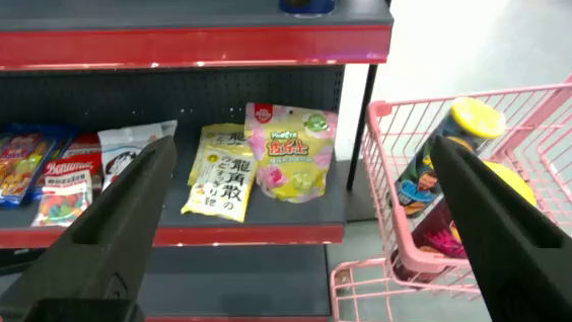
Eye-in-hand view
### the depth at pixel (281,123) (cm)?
61.6 cm.

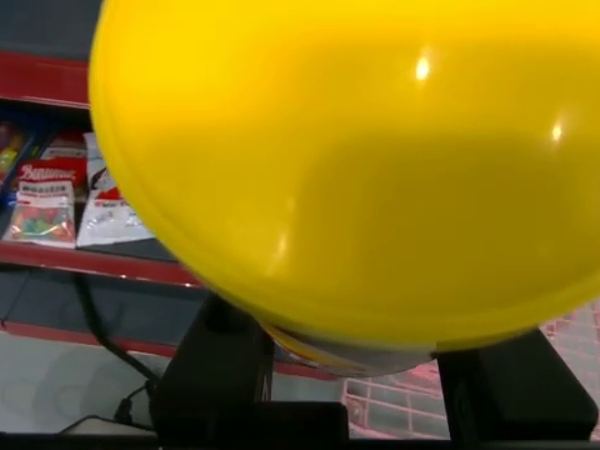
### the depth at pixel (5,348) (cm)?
111.6 cm.

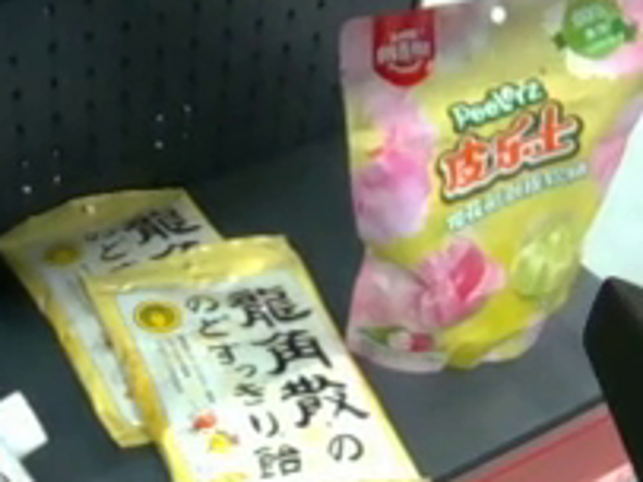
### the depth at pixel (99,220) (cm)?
65.0 cm.

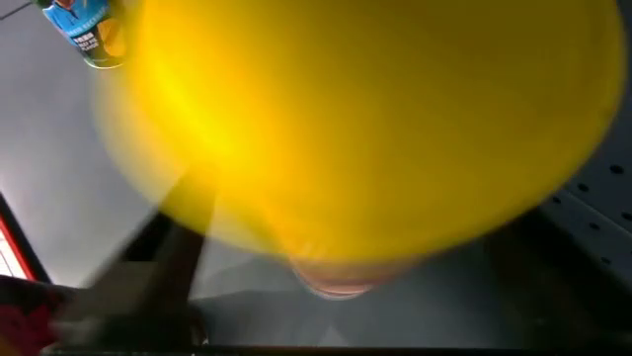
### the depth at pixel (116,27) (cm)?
30.1 cm.

